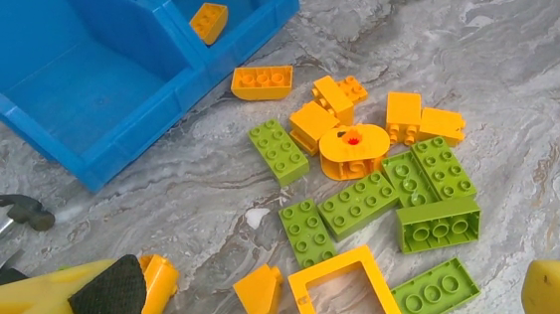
How far from the camera would you say the lime green lego at 350,210 is? roughly 32cm
is it lined up with the lime green lego at 350,210 within 5cm or not
(yes/no) no
How far must the end effector move forward until its tips are level with the lime green plastic brick at 443,288? roughly 15cm
In the hand cam, gripper up or down to aim squarely at the lime green plastic brick at 443,288? down
Could you tell me how far to the left or right the lime green plastic brick at 443,288 is from the fingers? right by 9cm
